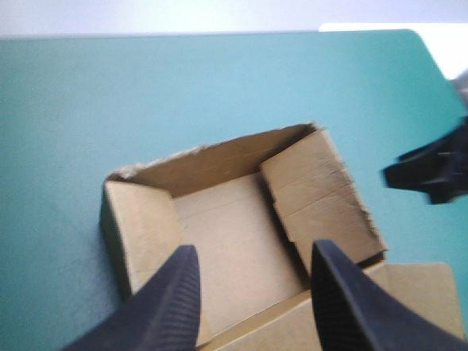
Along the tool axis, the box at (251, 199) sits beyond the tool tip by 40.5cm.
